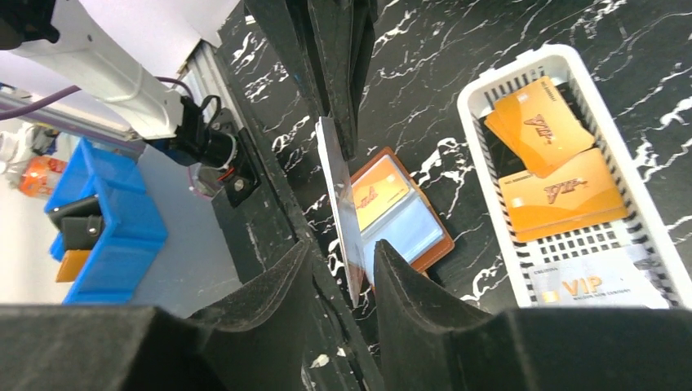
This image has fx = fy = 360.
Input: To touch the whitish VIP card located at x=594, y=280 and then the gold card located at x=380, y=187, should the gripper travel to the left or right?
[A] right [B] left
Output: [B]
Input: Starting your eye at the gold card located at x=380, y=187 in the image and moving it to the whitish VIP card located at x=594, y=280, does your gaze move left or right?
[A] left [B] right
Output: [B]
